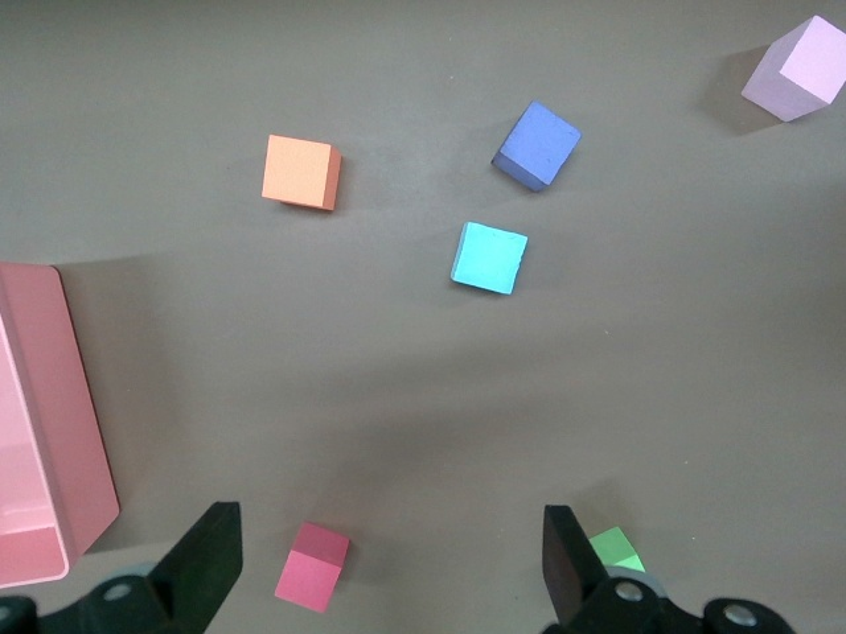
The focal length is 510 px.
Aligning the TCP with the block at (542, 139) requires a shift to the right.
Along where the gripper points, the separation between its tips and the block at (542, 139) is 33.9 cm.
